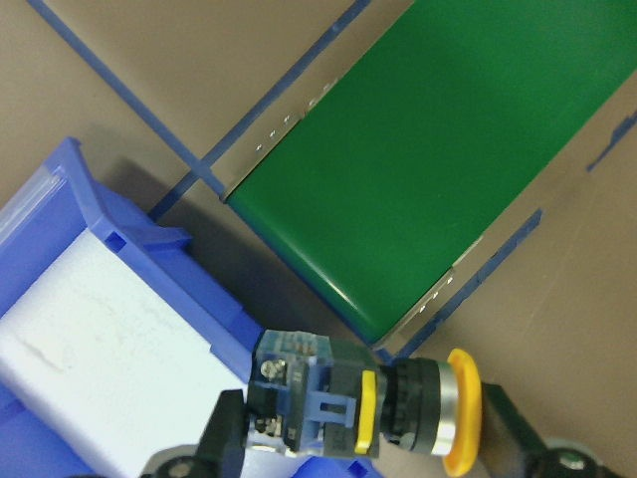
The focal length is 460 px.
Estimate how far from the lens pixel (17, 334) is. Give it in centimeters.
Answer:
37 cm.
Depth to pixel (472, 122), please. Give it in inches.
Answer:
13 in.
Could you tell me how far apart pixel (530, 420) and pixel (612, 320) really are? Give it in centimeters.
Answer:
12 cm.
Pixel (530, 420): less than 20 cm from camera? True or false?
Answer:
False.
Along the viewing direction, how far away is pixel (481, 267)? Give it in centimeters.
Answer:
41 cm.
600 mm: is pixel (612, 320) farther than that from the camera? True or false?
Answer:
False.
